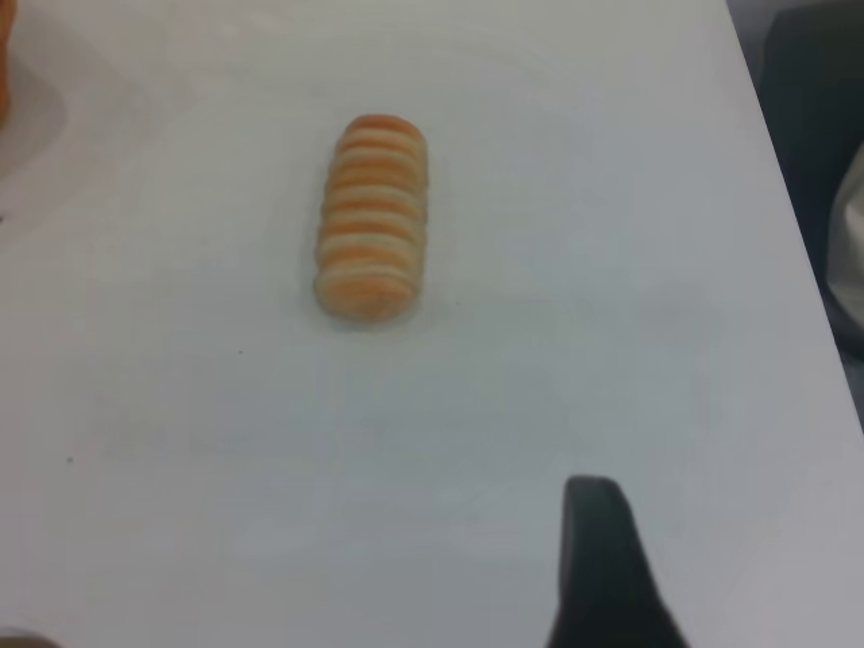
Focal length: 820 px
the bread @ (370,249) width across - 2.4 in
